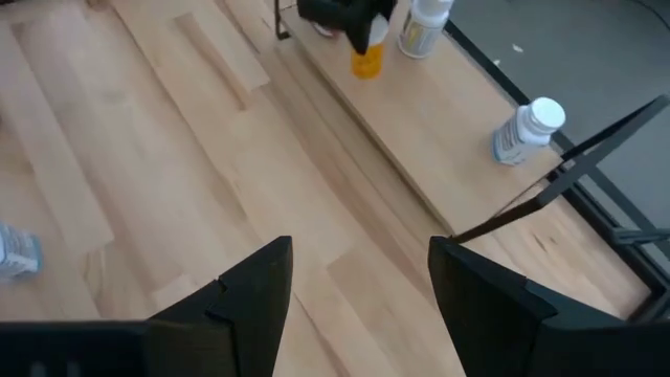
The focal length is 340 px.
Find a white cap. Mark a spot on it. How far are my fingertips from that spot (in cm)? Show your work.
Where the fingertips would meet: at (364, 248), depth ~ 10.9 cm
White cap: at (548, 113), depth ~ 36.9 cm
Ahead = object depth - fingertip depth = 36.9 - 10.9 = 26.0 cm
Right of the fingertips ~ 22.6 cm
Down from the fingertips ~ -10.3 cm
Straight-line distance = sqrt(ahead**2 + right**2 + down**2) = sqrt(26.0**2 + 22.6**2 + (-10.3)**2) = 36.0 cm
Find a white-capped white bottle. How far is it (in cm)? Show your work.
Location: (521, 136)
Opposite edges: (512, 116), (543, 147)
Apparent size = sqrt((543 - 512)**2 + (147 - 116)**2) = 44 px
Actual size ~ 5.0 cm
Depth = focal length * actual size / apparent size = 340 * 5.0 / 44 = 38.6 cm
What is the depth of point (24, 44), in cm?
47.7
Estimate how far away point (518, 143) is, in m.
0.39
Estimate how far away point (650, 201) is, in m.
1.49
